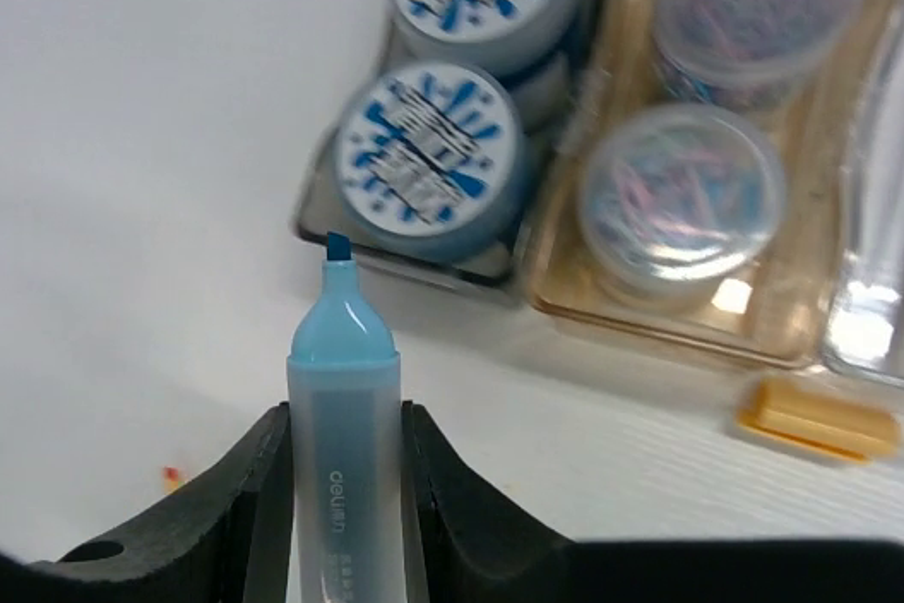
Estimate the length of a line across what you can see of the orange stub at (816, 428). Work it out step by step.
Real span ≈ 2.2 cm
Edges: (808, 454), (828, 394)
Apparent span = √((828 − 808)² + (454 − 394)²) = 63 px
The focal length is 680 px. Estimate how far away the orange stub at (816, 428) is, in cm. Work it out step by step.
Distance = focal length × real span / apparent span = 680 × 2.2 / 63 = 23.7 cm
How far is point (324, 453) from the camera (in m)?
0.14
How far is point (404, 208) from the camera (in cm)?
21.7
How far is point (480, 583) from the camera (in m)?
0.04
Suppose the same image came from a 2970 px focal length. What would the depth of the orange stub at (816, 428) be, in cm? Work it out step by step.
Distance = focal length × real span / apparent span = 2970 × 2.2 / 63 = 103.7 cm
